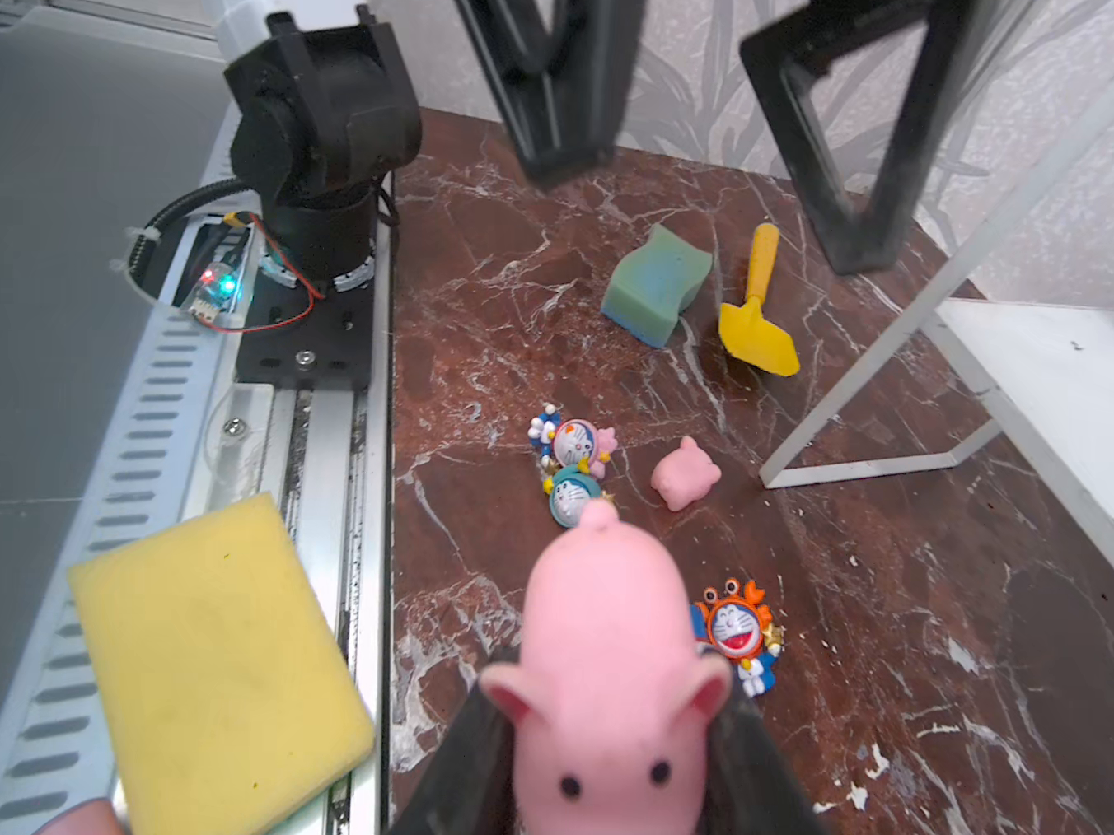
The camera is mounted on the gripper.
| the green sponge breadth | 2.5 inches |
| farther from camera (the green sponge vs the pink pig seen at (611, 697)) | The green sponge |
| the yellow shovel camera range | 18.8 inches |
